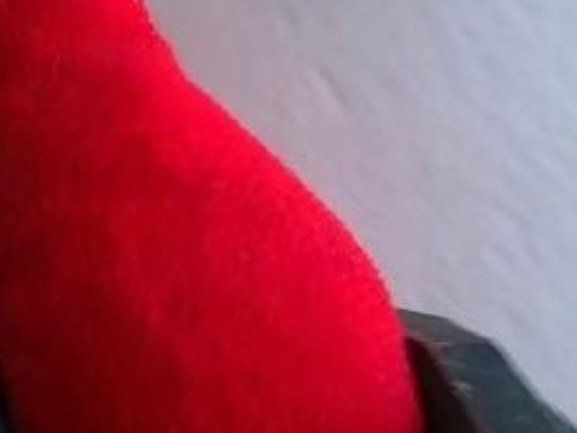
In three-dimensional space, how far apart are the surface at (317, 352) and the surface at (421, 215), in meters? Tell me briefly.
distance from the surface at (317, 352) to the surface at (421, 215) is roughly 0.05 meters
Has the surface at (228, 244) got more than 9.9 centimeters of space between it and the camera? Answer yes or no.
no
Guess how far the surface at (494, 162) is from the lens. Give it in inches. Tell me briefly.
In this image, the depth of the surface at (494, 162) is roughly 4 inches.
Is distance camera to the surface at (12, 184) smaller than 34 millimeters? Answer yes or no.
no
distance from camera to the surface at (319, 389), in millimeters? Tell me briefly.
The camera is separated from the surface at (319, 389) by 68 millimeters.
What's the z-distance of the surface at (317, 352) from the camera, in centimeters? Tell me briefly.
The depth of the surface at (317, 352) is 7 centimeters.
